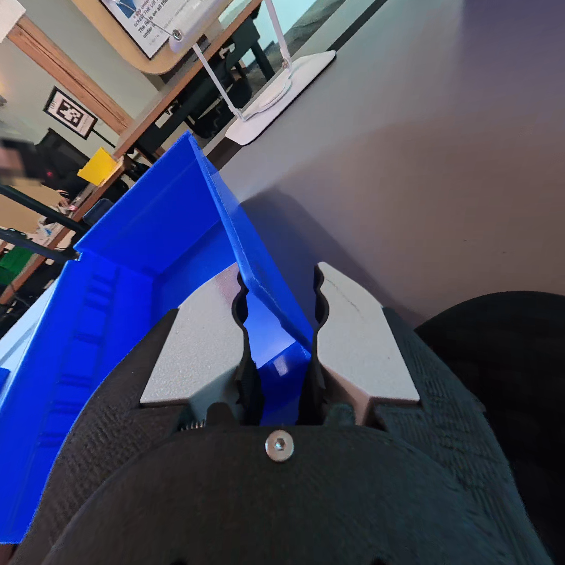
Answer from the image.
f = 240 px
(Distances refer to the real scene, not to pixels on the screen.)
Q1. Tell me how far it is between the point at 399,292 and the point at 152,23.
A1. My estimate is 48.3 centimeters.

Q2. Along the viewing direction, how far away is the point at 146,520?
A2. Looks like 4.0 centimeters.

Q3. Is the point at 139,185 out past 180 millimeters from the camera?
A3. yes

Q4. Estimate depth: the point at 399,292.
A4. 15.7 centimeters from the camera.

